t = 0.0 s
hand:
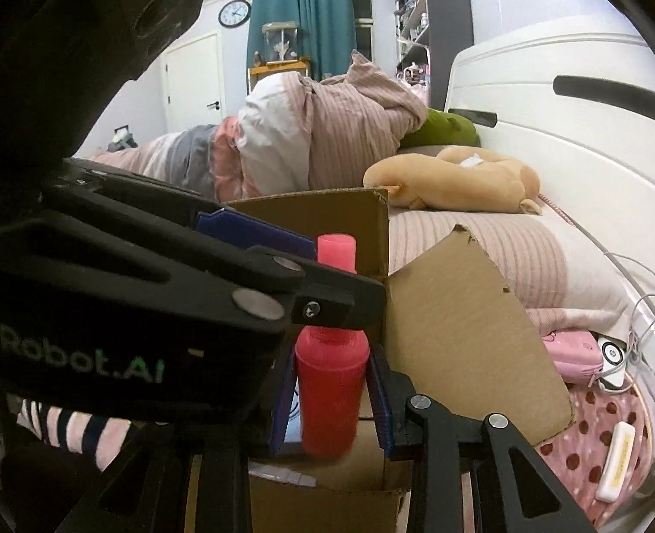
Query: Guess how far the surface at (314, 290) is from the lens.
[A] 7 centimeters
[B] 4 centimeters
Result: [A] 7 centimeters
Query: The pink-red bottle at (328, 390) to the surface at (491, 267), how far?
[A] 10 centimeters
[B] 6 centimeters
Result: [A] 10 centimeters
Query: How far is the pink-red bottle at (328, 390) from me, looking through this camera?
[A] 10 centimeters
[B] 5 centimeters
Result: [A] 10 centimeters
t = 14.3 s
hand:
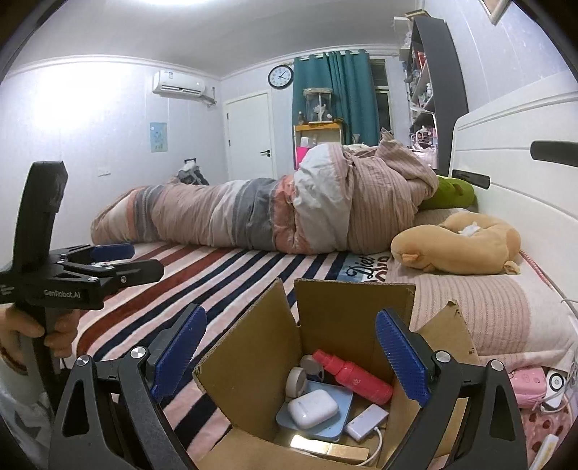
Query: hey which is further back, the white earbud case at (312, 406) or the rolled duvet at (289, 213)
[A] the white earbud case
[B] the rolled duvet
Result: [B] the rolled duvet
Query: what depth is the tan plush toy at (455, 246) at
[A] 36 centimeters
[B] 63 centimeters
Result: [A] 36 centimeters
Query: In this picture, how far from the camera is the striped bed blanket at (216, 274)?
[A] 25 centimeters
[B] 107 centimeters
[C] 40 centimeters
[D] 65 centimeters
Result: [D] 65 centimeters
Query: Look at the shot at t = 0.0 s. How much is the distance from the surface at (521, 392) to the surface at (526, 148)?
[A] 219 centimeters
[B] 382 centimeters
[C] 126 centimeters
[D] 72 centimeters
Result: [D] 72 centimeters
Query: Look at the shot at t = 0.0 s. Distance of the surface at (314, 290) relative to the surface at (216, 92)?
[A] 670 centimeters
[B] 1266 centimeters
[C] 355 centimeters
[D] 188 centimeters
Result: [C] 355 centimeters
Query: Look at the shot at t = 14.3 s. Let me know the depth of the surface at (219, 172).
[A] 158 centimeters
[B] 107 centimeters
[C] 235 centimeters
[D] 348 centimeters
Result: [D] 348 centimeters
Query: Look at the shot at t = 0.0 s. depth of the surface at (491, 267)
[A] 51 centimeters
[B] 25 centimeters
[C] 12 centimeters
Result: [C] 12 centimeters
